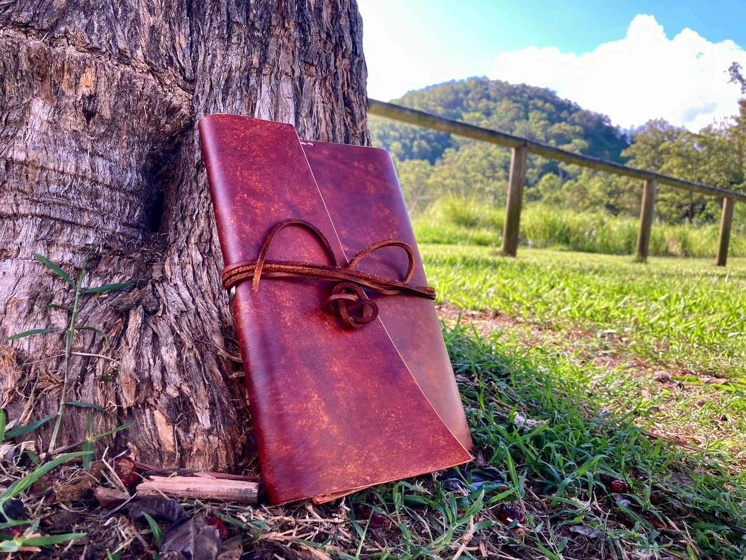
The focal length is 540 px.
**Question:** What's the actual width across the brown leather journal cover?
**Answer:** about 0.116 m

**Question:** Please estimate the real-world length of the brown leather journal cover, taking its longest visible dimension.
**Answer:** about 0.227 m

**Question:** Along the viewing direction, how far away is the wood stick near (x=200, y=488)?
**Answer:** about 0.297 m

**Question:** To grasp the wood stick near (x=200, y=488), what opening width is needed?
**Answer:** about 0.012 m

